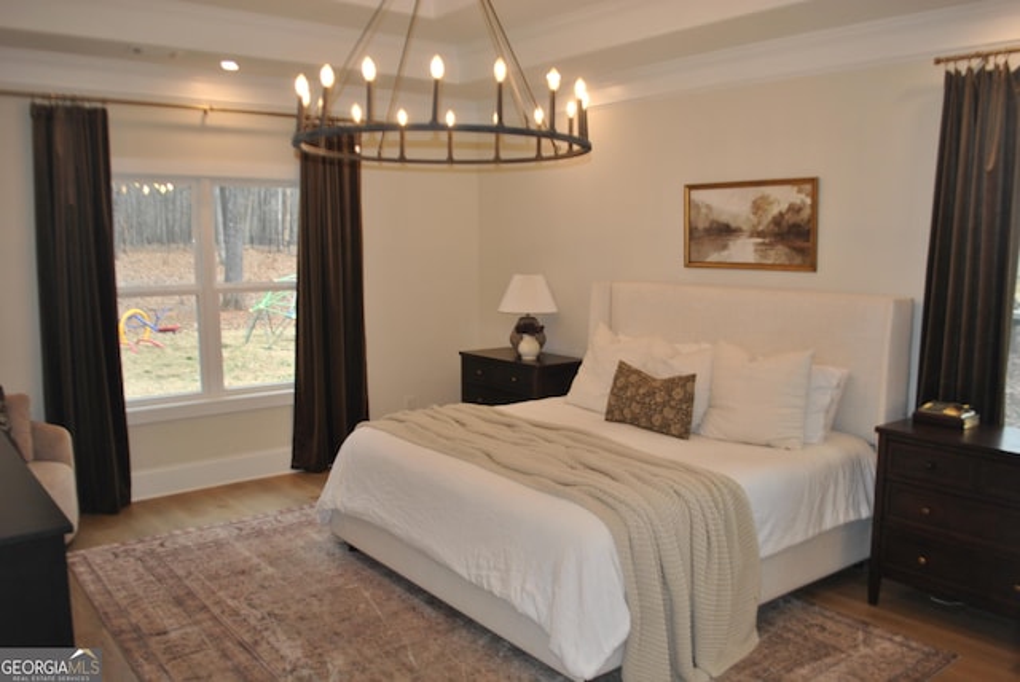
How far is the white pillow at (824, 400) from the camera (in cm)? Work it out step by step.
Endpoints: (830, 365), (819, 443)
True size ≈ 36.3 cm
Size in the image = sqrt((830 - 819)^2 + (443 - 365)^2) = 79 px
Focal length ≈ 840 px
Distance from the camera = focal length * true size / size in the image = 840 * 36.3 / 79 = 386.0 cm
